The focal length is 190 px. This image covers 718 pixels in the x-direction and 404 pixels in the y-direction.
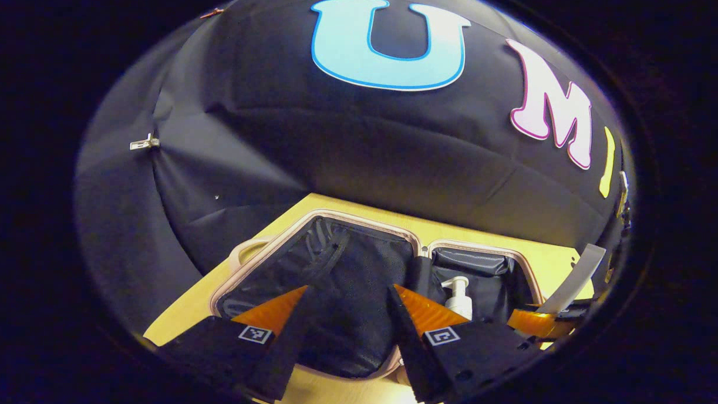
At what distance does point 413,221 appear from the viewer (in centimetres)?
50.6

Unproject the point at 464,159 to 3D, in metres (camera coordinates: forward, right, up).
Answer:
(0.328, 0.208, 0.096)

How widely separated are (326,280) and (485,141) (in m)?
0.39

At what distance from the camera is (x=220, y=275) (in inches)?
9.27

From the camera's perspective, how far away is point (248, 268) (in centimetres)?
22.0

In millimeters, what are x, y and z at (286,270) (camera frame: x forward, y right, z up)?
(245, -105, -113)

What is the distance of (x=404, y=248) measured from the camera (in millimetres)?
328

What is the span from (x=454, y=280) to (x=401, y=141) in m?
0.30

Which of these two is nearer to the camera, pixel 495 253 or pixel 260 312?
pixel 260 312

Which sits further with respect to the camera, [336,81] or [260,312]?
[336,81]

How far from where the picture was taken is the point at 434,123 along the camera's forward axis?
29.2 centimetres

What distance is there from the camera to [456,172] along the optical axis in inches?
14.02

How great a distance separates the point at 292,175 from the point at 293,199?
0.336ft

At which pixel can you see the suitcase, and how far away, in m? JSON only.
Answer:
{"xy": [313, 220], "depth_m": 0.365}

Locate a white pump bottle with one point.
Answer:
[459, 296]

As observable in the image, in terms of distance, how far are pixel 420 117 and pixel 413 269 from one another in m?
0.29

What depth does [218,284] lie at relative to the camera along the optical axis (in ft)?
0.71

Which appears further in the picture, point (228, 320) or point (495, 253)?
point (495, 253)

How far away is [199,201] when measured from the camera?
1.382 ft
